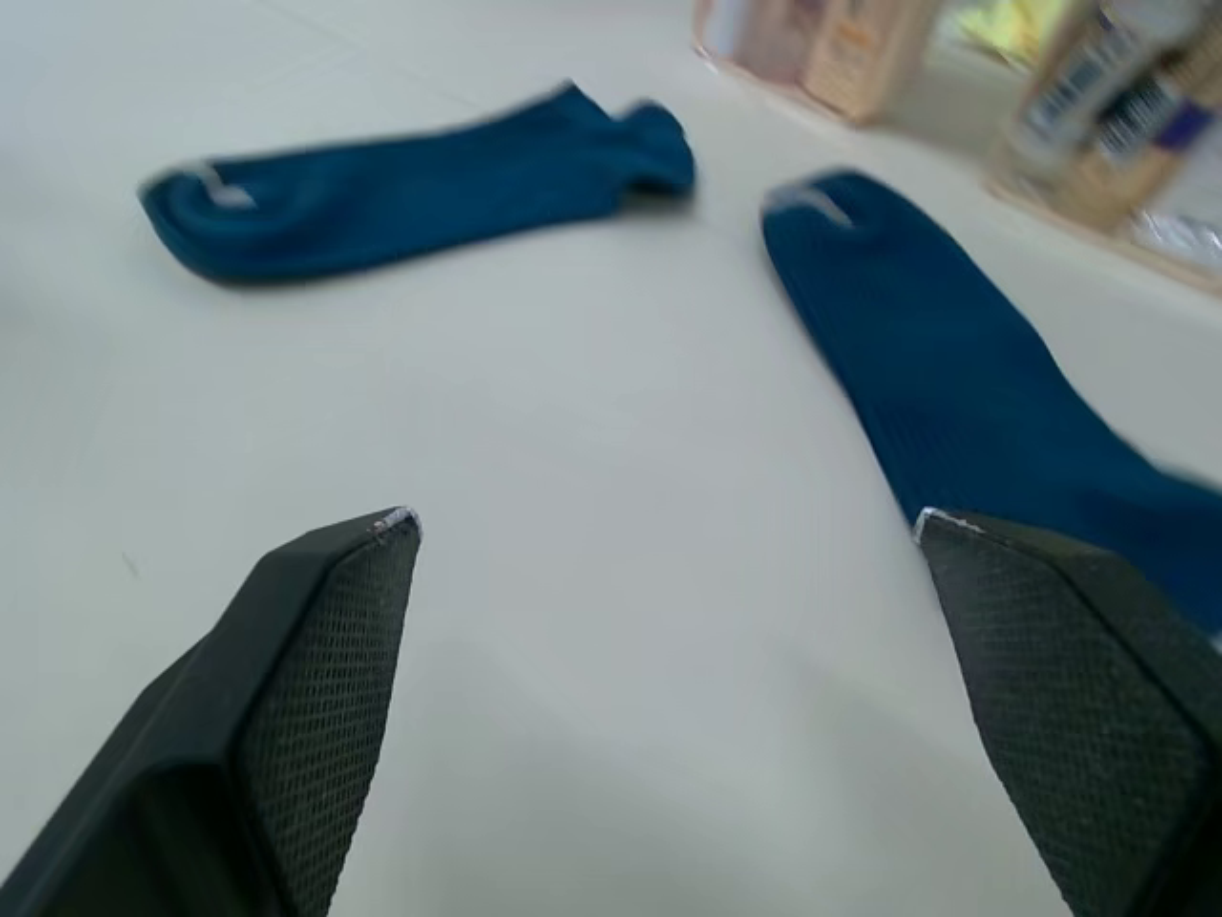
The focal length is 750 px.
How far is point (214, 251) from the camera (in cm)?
23.2
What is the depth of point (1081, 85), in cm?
29.7
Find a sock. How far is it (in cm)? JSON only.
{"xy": [337, 209], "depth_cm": 25.6}
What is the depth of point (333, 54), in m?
0.359
